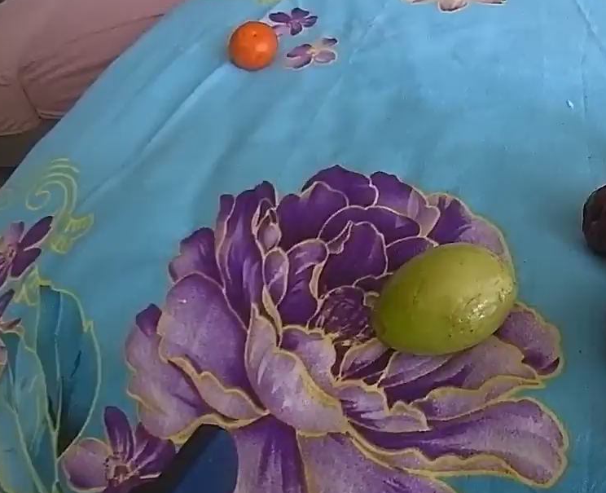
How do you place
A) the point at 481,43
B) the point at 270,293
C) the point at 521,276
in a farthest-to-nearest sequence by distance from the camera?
the point at 481,43
the point at 270,293
the point at 521,276

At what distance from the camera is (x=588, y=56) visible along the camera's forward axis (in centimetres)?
28.2

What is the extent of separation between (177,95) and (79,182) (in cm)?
9.5

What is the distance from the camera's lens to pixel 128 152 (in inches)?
12.13

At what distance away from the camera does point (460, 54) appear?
0.31 m

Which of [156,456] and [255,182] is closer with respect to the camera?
[156,456]

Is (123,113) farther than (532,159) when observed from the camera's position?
Yes

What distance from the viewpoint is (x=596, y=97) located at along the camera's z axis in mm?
254

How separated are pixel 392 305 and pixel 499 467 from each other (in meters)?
0.07

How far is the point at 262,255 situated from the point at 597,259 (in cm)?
14.6

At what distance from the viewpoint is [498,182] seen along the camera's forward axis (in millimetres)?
225

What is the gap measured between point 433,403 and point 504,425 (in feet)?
0.09

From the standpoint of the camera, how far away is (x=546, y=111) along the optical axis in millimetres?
253

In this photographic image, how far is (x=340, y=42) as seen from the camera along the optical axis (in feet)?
1.13

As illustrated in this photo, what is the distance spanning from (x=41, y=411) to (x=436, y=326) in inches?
7.08

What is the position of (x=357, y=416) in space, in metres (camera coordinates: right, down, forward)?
(0.018, 0.059, 0.167)

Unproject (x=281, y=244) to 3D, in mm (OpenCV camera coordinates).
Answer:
(-10, -1, 227)

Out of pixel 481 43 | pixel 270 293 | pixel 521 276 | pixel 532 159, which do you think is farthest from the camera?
pixel 481 43

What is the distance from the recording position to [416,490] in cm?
14.6

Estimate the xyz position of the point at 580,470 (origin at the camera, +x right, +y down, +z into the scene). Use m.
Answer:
(0.087, 0.074, 0.133)

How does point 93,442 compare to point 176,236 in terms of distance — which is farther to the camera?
point 176,236

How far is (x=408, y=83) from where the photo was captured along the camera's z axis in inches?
11.58

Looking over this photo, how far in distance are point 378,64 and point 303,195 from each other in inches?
5.01
